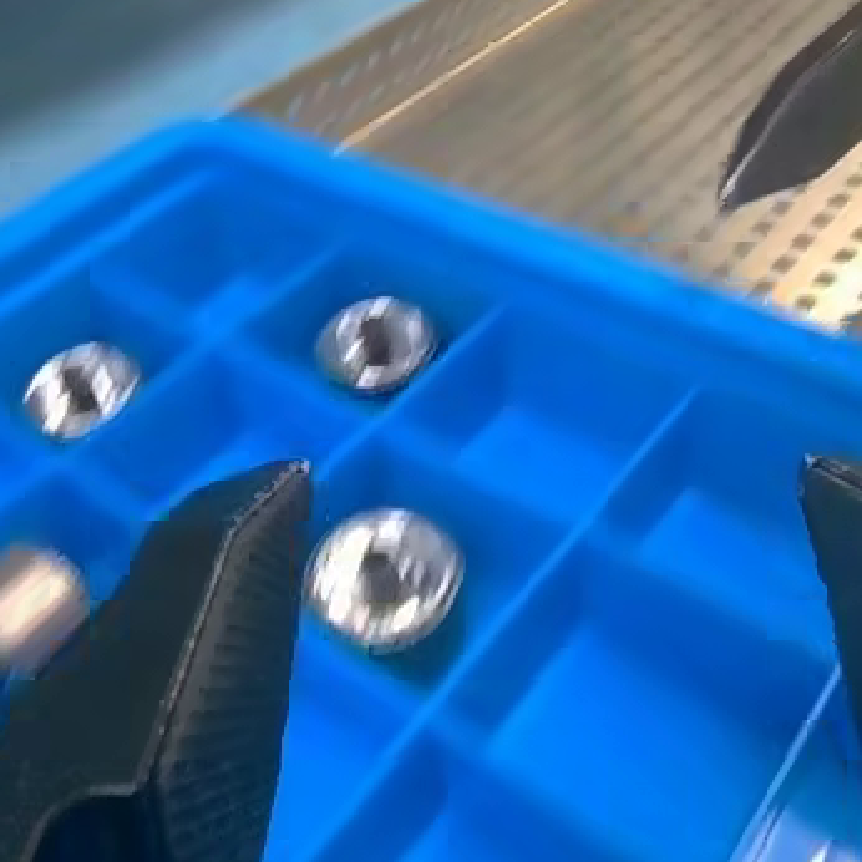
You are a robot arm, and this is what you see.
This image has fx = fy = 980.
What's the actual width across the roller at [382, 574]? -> 3.2 cm
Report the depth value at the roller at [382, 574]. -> 21.4 cm
